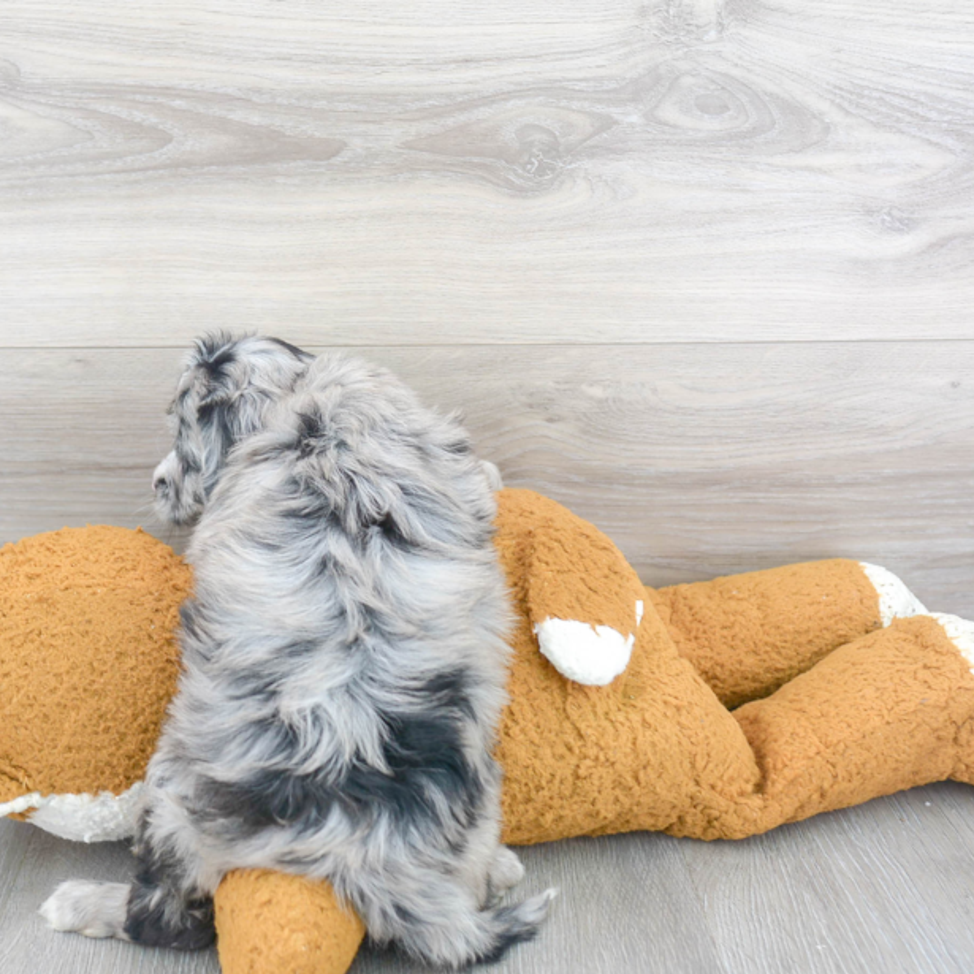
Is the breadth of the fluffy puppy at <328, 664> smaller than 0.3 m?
Yes
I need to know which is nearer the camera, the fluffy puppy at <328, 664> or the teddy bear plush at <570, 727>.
The fluffy puppy
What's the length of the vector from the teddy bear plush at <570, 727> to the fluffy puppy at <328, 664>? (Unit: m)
0.16 m
